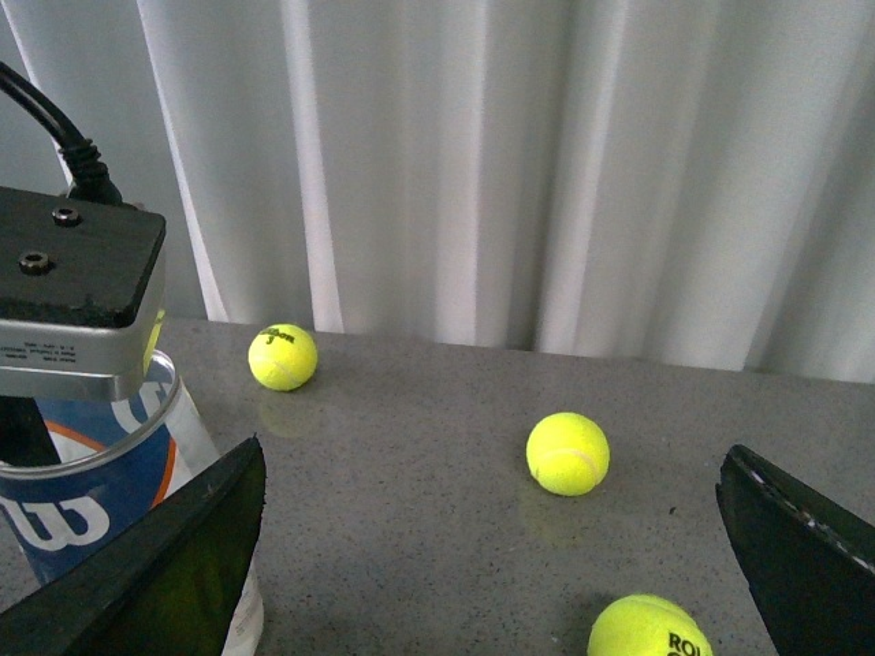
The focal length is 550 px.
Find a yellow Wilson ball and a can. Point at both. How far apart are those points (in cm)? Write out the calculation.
Yellow Wilson ball: pixel (643, 625), depth ≈ 29.6 cm
Can: pixel (129, 451), depth ≈ 19.9 cm
Offset across the image ≈ 25.5 cm
Depth offset = 29.6 - 19.9 = 9.7 cm
Straight-line distance = √(offset across the image² + depth offset²) = √(25.5² + 9.7²) = 27.3 cm
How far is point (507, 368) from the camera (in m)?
0.631
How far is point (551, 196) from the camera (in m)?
0.585
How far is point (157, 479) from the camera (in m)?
0.211
